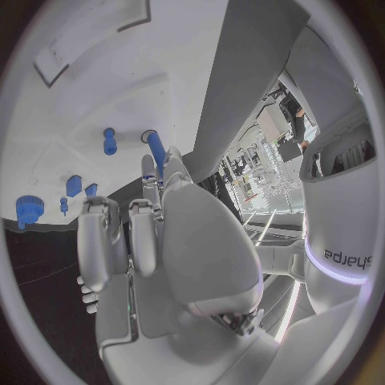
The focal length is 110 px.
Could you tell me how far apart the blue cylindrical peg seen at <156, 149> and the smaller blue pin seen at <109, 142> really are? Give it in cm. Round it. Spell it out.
five centimetres
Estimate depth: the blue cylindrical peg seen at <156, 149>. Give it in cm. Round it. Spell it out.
twelve centimetres
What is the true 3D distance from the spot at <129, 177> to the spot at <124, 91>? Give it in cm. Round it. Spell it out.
fifteen centimetres
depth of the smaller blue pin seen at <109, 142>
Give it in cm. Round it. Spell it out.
eight centimetres
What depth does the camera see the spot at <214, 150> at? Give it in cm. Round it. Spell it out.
thirty-two centimetres
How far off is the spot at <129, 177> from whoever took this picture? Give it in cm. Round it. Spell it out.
twenty centimetres
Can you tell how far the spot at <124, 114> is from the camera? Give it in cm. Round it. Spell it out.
nine centimetres
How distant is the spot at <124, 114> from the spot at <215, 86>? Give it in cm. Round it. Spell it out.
twelve centimetres
